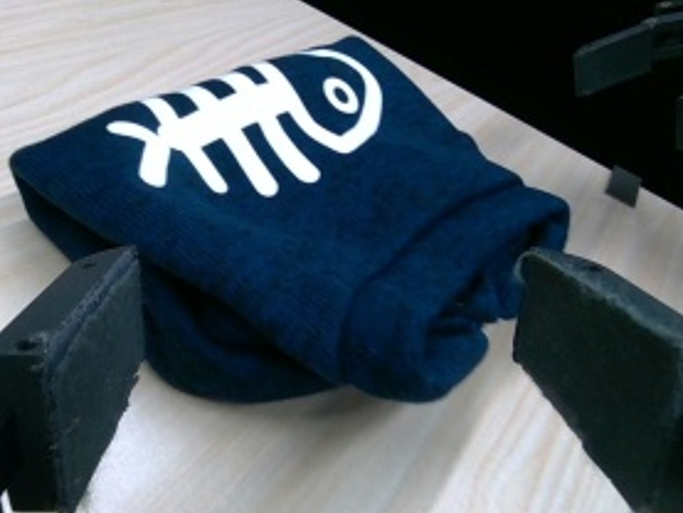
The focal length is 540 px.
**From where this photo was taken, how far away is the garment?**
About 0.208 metres

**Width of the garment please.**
About 0.158 metres

